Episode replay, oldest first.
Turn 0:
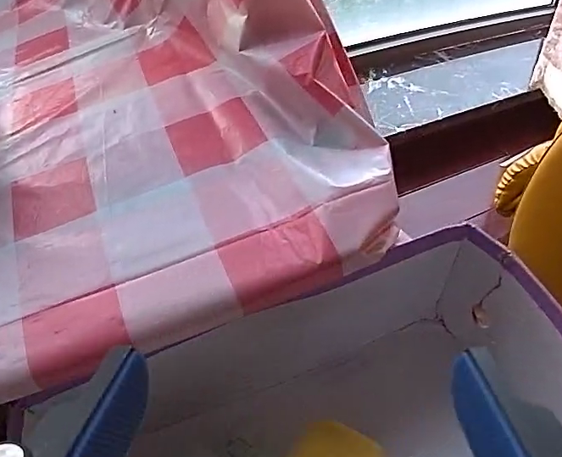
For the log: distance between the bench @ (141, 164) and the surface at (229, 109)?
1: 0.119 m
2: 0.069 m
2: 0.069 m
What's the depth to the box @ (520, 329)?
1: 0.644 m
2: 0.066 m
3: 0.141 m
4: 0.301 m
4: 0.301 m
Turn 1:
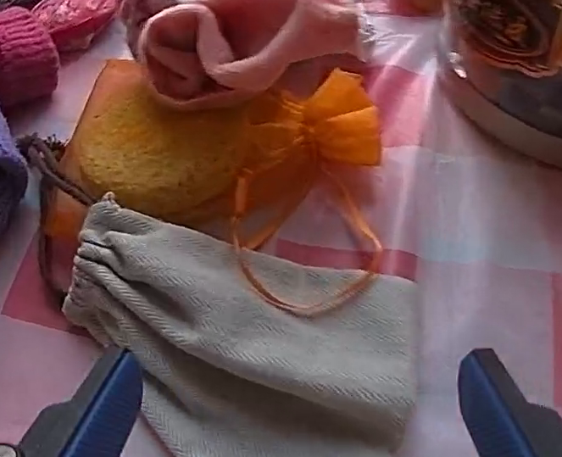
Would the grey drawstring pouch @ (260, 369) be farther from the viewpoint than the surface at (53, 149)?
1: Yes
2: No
2: No
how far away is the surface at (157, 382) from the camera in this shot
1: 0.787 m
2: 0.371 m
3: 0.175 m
3: 0.175 m
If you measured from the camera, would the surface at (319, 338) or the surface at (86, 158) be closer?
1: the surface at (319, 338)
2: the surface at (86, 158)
1: the surface at (319, 338)
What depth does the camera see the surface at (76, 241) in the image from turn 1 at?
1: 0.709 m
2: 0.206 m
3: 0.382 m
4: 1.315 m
2: 0.206 m
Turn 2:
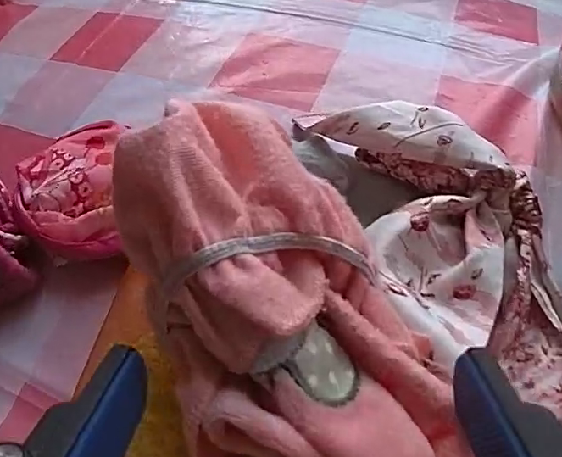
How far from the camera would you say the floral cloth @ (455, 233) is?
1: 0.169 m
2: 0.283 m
1: 0.169 m
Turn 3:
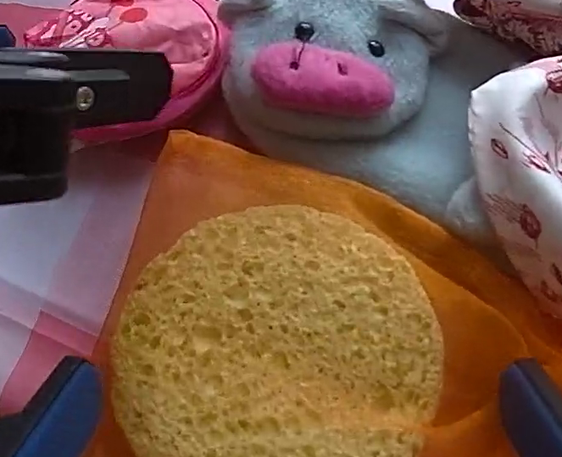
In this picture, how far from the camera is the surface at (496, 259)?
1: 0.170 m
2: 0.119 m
2: 0.119 m
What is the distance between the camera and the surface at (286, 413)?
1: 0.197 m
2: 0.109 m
2: 0.109 m
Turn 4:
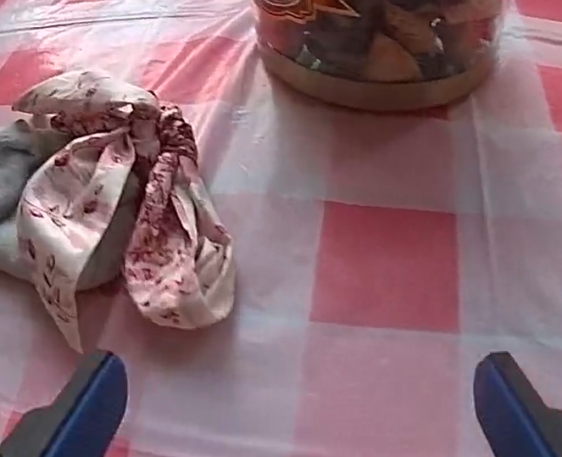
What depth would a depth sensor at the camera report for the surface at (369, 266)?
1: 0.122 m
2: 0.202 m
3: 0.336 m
2: 0.202 m
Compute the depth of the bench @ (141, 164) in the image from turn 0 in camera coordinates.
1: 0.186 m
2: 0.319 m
2: 0.319 m
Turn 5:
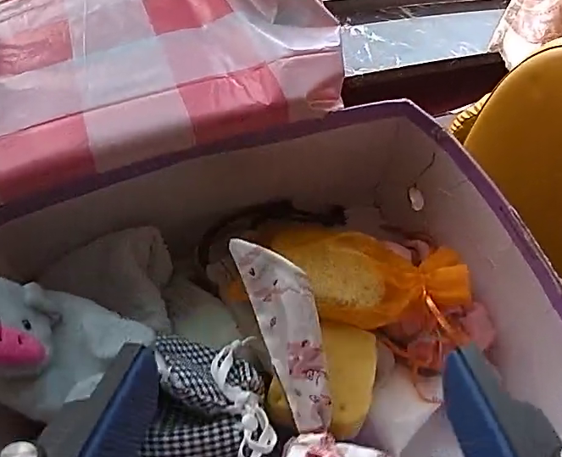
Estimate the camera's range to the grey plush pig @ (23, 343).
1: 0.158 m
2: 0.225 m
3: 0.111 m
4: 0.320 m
2: 0.225 m
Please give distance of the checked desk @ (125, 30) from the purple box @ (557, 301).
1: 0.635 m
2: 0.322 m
2: 0.322 m
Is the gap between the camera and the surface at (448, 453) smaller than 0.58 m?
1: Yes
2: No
1: Yes
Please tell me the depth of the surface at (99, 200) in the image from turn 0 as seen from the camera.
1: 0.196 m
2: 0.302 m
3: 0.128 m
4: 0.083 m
2: 0.302 m
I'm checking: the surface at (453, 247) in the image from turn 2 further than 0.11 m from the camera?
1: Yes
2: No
1: Yes
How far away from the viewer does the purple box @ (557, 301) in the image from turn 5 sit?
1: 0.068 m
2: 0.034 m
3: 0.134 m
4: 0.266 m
4: 0.266 m
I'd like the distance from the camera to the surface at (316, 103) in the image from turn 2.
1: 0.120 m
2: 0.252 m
2: 0.252 m
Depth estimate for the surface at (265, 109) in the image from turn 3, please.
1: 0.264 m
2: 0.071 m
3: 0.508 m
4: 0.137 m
4: 0.137 m
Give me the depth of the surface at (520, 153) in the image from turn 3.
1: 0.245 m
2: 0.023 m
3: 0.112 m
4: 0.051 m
3: 0.112 m
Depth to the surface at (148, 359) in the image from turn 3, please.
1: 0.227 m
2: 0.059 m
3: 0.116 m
3: 0.116 m
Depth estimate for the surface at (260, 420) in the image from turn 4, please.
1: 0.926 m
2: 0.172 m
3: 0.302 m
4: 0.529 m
2: 0.172 m
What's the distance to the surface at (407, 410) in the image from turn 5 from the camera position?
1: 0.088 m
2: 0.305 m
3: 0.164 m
2: 0.305 m
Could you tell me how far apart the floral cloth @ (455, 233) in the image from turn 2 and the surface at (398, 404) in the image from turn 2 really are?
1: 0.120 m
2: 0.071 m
2: 0.071 m
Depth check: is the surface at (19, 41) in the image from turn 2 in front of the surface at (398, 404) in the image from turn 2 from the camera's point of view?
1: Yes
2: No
2: No
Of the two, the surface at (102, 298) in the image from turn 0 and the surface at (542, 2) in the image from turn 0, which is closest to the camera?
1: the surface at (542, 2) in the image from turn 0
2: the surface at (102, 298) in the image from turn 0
2: the surface at (102, 298) in the image from turn 0
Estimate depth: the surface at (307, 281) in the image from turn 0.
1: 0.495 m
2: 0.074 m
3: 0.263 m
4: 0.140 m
3: 0.263 m
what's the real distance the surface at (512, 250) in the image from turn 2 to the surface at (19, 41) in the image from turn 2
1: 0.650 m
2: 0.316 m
2: 0.316 m
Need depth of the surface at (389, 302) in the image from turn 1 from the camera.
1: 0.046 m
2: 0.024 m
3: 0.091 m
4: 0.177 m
4: 0.177 m
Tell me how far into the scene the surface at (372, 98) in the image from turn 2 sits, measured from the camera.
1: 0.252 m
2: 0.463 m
1: 0.252 m
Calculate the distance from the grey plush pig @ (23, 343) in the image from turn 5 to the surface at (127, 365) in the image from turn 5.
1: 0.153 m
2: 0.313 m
1: 0.153 m
